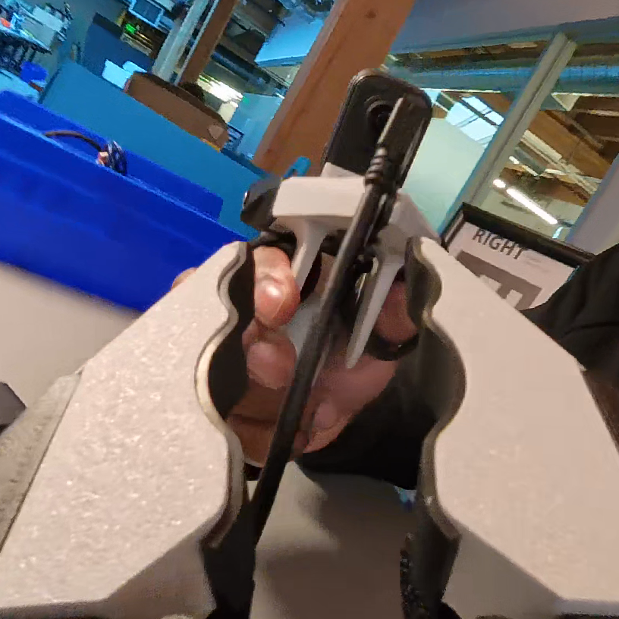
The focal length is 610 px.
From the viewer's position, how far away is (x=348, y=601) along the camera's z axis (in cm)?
30.7

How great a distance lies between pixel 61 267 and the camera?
504 mm

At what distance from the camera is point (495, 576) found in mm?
66

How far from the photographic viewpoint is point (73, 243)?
49.5 centimetres

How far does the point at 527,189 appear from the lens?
4348mm

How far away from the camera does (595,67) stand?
370.7cm

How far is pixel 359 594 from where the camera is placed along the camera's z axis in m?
0.32

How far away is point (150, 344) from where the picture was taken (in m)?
0.10

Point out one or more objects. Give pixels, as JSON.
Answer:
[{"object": "black cable", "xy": [300, 386]}]
